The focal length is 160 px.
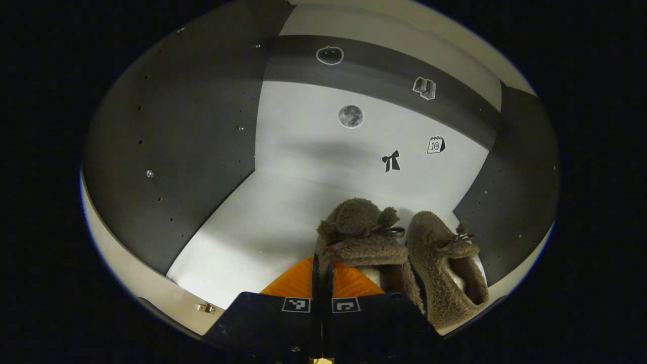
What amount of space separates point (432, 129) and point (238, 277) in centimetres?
36.6

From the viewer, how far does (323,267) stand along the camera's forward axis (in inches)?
4.45

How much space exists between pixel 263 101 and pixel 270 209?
0.677 ft

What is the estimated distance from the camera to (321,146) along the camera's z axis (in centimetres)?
27.2

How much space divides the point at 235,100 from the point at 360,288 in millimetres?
262

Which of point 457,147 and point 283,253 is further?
point 457,147

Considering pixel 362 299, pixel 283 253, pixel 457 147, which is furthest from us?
pixel 457 147

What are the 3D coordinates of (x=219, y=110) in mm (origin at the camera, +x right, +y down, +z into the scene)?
(-122, -100, 144)

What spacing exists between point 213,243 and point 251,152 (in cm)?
19.3

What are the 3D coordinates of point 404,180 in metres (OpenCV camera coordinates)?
(0.160, -0.010, 0.286)

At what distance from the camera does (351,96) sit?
21.3 cm

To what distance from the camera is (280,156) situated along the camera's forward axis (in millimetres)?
295

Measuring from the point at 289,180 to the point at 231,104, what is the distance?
0.192 meters

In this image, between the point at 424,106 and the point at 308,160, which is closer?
the point at 424,106

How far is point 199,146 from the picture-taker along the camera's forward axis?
135mm

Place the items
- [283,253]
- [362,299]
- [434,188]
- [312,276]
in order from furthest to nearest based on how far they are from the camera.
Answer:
1. [434,188]
2. [283,253]
3. [312,276]
4. [362,299]

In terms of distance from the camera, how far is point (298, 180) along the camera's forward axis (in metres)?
0.315

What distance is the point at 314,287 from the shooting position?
0.084 metres

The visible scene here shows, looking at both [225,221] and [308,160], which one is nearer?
[225,221]

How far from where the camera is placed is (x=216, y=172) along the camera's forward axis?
18.2cm

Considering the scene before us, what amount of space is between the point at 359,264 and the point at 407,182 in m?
0.236

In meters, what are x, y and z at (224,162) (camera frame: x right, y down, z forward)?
(-0.138, -0.036, 0.197)

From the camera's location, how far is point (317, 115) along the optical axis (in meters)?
0.240
